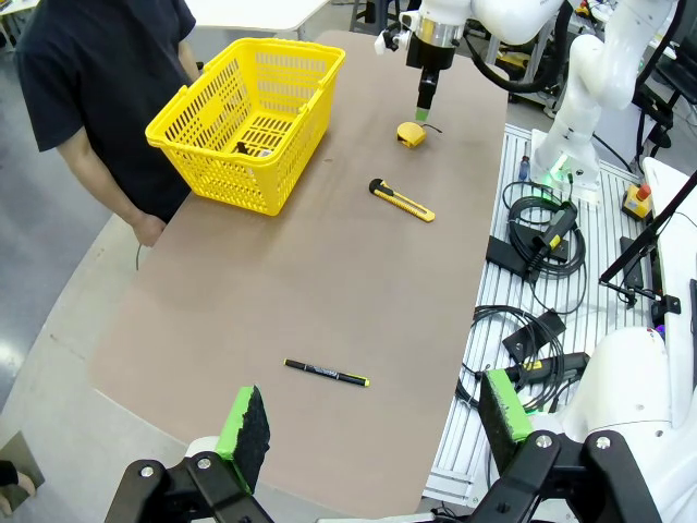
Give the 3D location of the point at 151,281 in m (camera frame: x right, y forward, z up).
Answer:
(-0.357, 0.664, -0.031)

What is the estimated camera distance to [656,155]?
2032 millimetres

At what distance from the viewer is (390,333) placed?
624 millimetres

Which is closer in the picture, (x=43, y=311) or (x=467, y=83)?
(x=467, y=83)

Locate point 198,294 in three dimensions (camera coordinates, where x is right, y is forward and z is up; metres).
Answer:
(-0.257, 0.653, -0.052)

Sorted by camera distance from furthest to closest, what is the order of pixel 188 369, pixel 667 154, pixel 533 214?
pixel 667 154 → pixel 533 214 → pixel 188 369

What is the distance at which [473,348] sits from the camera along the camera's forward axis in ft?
2.480

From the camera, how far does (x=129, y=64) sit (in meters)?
0.633

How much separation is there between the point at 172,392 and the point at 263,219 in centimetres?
35.5

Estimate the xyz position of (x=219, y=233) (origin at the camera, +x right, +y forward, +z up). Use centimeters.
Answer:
(-23.9, 71.6, 5.9)

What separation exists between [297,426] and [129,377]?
29.8 centimetres

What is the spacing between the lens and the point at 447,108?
909mm

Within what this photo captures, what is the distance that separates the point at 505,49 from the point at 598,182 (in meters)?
1.877

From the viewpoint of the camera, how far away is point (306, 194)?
76.2 cm

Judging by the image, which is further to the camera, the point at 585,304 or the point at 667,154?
the point at 667,154

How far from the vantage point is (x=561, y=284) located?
0.831 m

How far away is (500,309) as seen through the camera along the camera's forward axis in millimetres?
776

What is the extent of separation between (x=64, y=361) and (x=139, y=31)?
4.984 ft

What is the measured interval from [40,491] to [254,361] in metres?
1.560

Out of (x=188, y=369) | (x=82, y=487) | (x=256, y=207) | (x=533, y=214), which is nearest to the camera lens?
(x=188, y=369)

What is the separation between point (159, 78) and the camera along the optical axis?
0.721 m

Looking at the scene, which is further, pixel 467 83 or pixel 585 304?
pixel 467 83

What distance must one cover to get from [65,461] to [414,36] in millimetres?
1917
